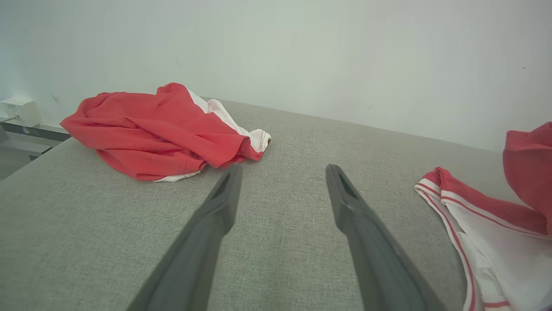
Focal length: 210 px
Operator: Find the distance between point (226,90) and the camera.
Robot: Approx. 63.2 cm.
Operator: What's the range from the camera to point (308,291)?
Robot: Approx. 17.1 cm.
Operator: What is the true 3D distance from point (356,223) to point (308,291)?
Robot: Approx. 12.6 cm.
Operator: which one is more distant point (439,268) or point (356,223)
Robot: Point (439,268).
Operator: Find the depth of point (189,140).
Robot: Approx. 23.7 cm.
Operator: What distance is there between point (439,268) and point (226,90)?
Robot: Approx. 62.4 cm.
